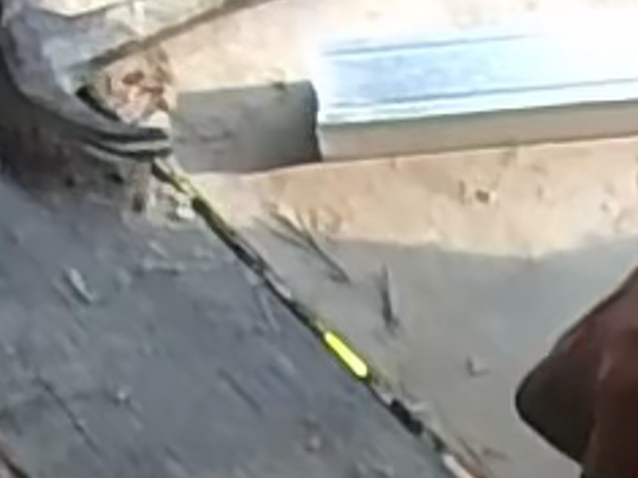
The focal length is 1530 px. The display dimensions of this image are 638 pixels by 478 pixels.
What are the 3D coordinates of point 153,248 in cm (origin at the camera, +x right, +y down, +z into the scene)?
(-6.4, 0.3, 60.1)

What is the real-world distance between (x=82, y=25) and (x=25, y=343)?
0.416 ft

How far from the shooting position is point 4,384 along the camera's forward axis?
587 millimetres

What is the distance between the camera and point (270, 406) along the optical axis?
577 millimetres

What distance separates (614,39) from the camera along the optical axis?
1.872 ft

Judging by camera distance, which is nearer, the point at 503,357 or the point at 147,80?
the point at 503,357

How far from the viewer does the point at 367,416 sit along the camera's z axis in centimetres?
57.0

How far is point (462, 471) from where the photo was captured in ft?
1.83

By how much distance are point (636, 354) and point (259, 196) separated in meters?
0.22

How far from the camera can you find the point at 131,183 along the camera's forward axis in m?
0.61

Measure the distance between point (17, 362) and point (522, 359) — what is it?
0.19m

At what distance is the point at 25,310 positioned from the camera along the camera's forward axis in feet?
1.96

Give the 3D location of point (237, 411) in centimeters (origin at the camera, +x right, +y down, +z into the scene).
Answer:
(-3.0, 6.4, 57.6)

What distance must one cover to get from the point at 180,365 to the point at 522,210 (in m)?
0.14

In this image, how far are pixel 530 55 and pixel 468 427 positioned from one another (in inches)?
5.51

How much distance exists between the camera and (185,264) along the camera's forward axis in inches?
23.55

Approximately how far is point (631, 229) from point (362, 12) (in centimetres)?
14.1

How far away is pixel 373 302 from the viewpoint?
0.58 metres

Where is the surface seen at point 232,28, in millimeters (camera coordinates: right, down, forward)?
(-36, -86, 622)
